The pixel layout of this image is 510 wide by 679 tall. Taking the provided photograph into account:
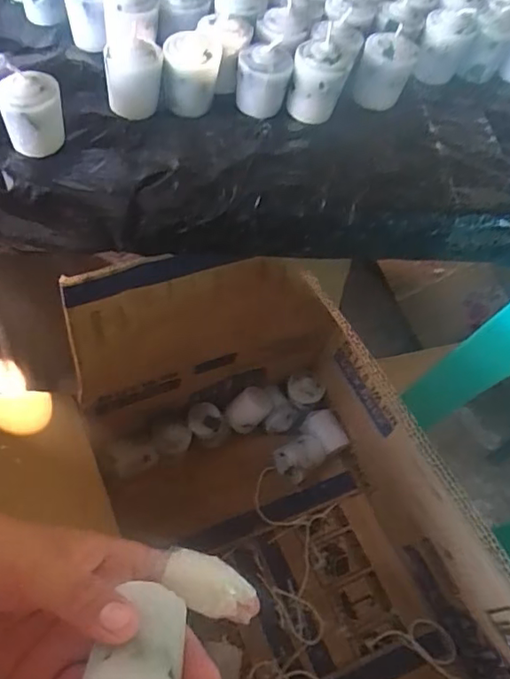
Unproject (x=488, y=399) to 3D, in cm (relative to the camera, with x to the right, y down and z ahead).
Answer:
(44.5, 11.5, 112.8)

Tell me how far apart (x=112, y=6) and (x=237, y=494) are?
0.426 metres

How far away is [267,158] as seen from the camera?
0.368m

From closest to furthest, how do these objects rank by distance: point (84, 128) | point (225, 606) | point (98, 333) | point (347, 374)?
point (225, 606)
point (84, 128)
point (98, 333)
point (347, 374)

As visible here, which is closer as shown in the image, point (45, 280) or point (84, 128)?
point (84, 128)

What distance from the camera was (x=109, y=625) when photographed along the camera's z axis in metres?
0.209

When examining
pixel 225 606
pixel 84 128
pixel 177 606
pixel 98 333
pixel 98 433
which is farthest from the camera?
pixel 98 433

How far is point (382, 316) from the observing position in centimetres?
103.4

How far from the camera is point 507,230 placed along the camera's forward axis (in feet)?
1.287

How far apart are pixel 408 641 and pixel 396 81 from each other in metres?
0.463

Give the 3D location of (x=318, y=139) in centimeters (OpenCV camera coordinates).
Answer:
(4.2, -13.7, 38.4)

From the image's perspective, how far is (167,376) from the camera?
1.566 ft

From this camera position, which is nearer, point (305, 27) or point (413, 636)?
point (305, 27)

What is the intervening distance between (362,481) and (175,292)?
0.965 ft

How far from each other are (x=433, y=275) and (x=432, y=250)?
0.592m

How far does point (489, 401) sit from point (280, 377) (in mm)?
695

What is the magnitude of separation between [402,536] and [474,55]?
0.415 metres

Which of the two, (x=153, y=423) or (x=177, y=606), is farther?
(x=153, y=423)

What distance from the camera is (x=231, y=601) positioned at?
0.269 meters

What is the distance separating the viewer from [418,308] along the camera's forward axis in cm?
100.9

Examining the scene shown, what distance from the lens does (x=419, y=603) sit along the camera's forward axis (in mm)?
531

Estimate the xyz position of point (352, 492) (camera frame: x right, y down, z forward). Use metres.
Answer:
(0.097, 0.156, 0.583)

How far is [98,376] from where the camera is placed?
435 millimetres
